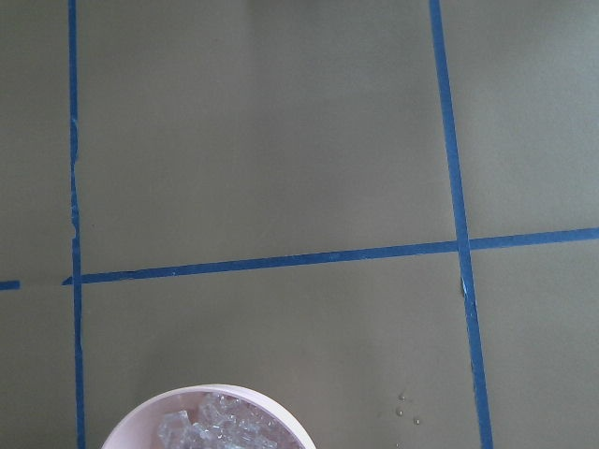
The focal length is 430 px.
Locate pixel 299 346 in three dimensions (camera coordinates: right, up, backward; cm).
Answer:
(-0.1, -12.1, -42.4)

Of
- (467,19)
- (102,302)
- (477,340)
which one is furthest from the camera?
(102,302)

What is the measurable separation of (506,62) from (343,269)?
0.829ft

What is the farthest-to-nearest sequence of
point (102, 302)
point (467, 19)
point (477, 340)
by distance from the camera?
point (102, 302), point (467, 19), point (477, 340)

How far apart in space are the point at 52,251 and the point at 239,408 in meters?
0.274

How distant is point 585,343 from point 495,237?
0.119 metres

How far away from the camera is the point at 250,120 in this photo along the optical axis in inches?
17.89

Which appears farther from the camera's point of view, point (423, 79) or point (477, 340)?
point (423, 79)

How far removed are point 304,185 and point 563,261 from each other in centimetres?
24.9

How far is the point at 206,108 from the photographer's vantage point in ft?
1.524

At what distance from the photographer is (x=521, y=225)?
0.398 m

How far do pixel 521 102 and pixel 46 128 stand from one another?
0.509 meters

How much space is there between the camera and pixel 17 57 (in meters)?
0.514

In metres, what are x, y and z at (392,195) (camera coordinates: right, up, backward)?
(0.090, 0.027, -0.421)

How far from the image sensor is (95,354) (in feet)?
1.514

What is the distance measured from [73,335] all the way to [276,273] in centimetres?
23.5

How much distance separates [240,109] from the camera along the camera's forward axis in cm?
45.8

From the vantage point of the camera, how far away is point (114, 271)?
46.6cm

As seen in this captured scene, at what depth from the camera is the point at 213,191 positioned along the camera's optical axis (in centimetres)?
45.4

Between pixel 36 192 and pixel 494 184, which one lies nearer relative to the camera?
pixel 494 184

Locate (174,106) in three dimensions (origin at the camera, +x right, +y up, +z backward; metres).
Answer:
(-0.137, 0.128, -0.471)

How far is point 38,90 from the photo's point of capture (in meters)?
0.505
